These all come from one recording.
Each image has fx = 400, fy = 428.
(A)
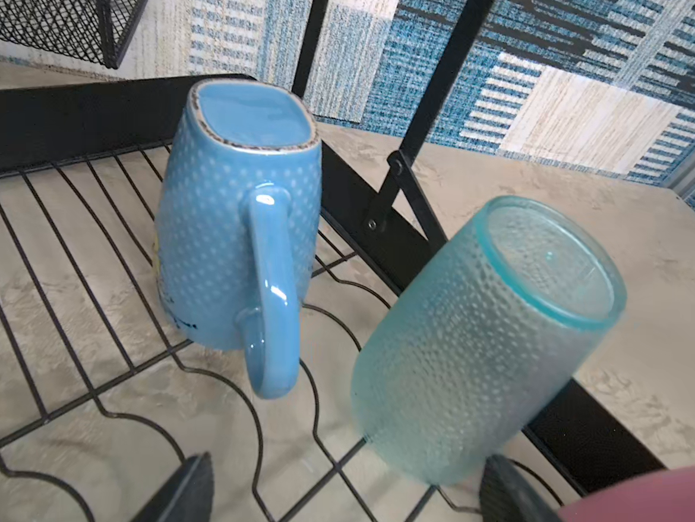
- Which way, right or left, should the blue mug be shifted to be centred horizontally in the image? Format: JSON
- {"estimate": "right"}
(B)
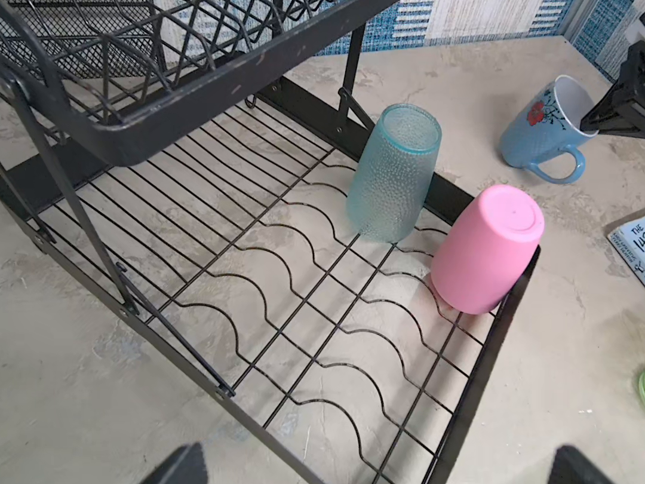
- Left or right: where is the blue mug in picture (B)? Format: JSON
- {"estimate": "right"}
